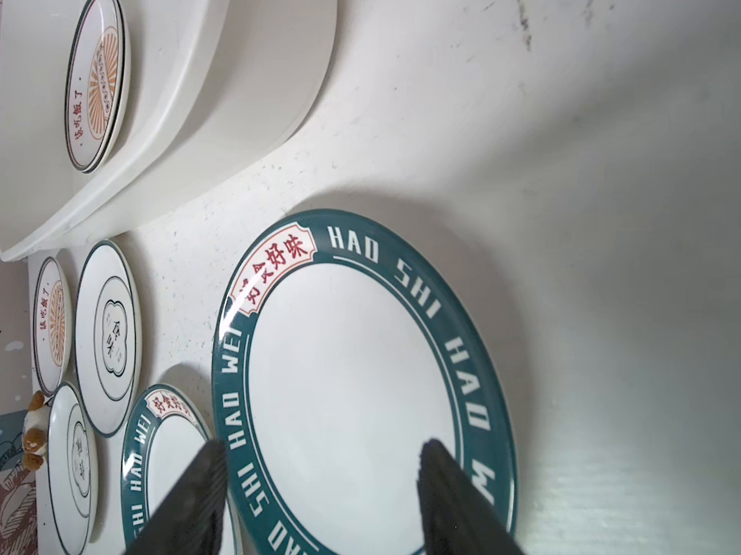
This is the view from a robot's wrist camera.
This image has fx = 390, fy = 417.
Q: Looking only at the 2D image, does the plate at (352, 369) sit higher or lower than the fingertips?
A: higher
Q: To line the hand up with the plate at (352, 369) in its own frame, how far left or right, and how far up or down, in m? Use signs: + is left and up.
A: [-0.017, -0.051]
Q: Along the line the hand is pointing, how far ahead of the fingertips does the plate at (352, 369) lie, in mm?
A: 80
